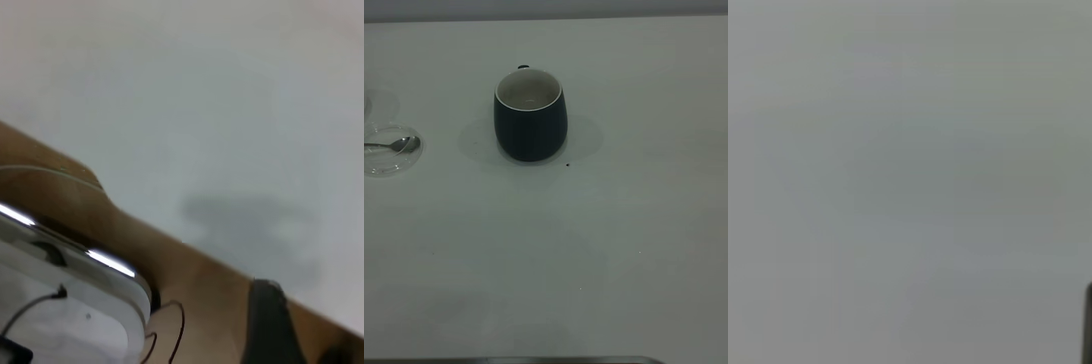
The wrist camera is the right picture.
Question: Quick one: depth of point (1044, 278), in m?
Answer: 0.475

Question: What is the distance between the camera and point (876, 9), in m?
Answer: 0.545

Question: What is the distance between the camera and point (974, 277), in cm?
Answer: 48.1

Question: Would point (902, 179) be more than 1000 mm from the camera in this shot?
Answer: No.

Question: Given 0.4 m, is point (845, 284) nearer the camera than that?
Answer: No.

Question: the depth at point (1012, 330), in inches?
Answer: 18.5

